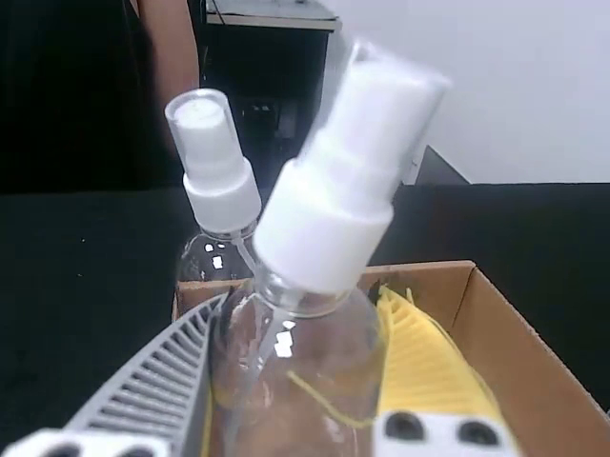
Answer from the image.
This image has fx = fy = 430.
The surface at (575, 425) sits 17.8 cm from the camera.
Of the pair the surface at (579, 200) and the surface at (188, 425), the one farther out is the surface at (579, 200).
From the lens, the surface at (451, 92) is about 125.2 cm away.
The camera depth at the surface at (570, 89) is 85.1 cm.
The estimated depth of the surface at (580, 222) from the camera is 41.3 cm.
Measured point to point, the surface at (580, 222) and the surface at (579, 200) are 5.0 cm apart.
